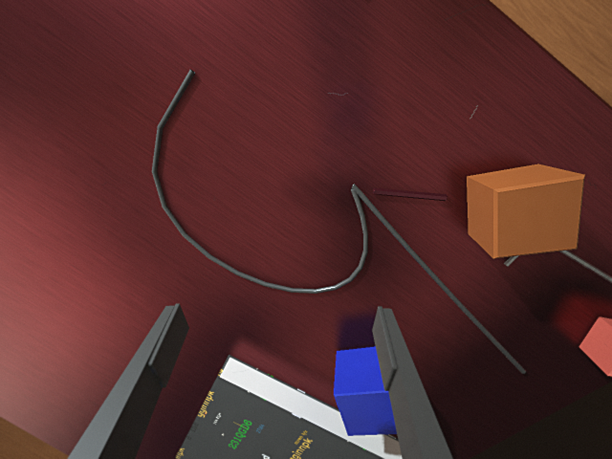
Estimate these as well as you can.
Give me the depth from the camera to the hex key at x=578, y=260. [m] About 0.174 m.
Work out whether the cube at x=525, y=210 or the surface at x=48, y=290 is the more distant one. The surface at x=48, y=290.
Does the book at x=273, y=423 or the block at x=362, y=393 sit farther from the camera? The book.
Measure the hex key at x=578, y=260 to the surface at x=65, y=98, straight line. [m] About 0.346 m.
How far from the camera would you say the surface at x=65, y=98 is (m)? About 0.190 m.
